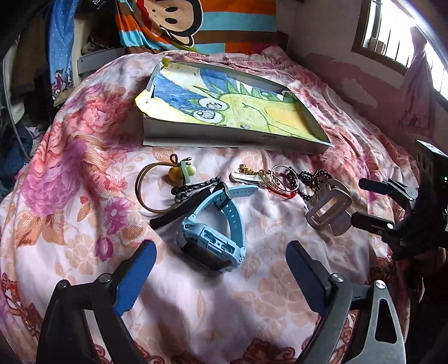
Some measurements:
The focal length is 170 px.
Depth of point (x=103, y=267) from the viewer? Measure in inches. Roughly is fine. That's 4in.
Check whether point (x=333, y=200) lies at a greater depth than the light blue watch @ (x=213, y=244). yes
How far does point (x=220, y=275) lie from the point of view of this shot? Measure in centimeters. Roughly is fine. Close to 13cm.
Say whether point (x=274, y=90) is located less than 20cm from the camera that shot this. no
